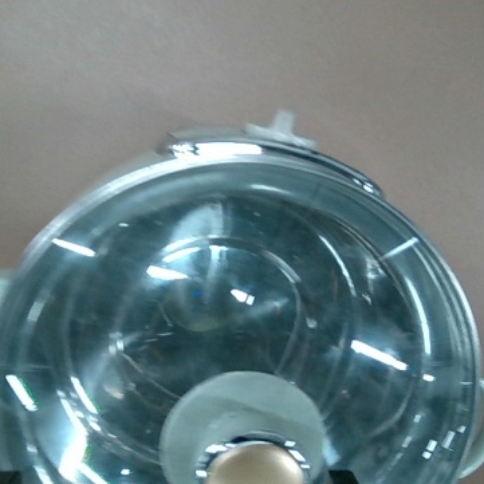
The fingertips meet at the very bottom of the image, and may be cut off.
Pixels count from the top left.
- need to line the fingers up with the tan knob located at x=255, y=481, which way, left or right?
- Going by the photo, right.
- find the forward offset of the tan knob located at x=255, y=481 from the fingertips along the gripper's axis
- 32 mm along the approach axis.
